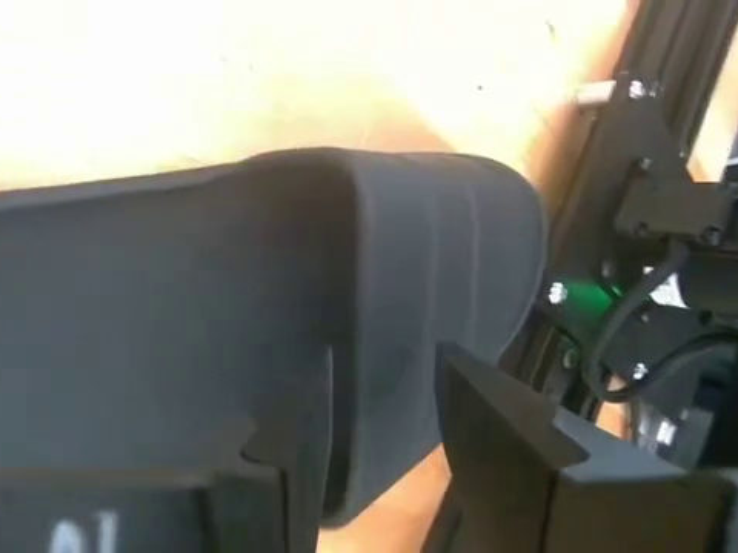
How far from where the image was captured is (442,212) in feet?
0.426

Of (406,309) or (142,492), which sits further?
(406,309)

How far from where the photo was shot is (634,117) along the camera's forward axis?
24.8cm

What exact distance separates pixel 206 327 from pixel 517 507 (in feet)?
0.316

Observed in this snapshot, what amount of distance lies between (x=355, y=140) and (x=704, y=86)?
0.265m

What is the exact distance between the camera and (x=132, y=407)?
13.2cm

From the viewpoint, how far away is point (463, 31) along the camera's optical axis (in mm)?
201

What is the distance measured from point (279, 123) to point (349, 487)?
0.107m

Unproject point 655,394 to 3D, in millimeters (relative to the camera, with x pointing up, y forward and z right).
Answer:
(-75, 325, 182)

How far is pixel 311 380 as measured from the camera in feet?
0.251

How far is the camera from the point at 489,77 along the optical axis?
0.214m

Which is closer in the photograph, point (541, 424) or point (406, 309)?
point (541, 424)

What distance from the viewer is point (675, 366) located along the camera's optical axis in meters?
0.275

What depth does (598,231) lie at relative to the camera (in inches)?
9.38

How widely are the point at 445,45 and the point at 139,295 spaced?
147 millimetres

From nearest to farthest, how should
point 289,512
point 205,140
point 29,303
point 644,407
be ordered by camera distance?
point 289,512
point 29,303
point 205,140
point 644,407

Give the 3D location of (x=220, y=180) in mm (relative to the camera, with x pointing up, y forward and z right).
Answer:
(27, 136, -41)

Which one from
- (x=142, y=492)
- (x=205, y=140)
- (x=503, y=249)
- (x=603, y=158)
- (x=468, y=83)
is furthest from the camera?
(x=603, y=158)

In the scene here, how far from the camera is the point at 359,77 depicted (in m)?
0.172

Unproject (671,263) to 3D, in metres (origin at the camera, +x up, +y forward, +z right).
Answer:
(0.006, 0.230, 0.135)

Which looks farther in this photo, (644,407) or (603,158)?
(644,407)

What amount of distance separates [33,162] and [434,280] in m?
0.102

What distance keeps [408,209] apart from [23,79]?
0.095 meters
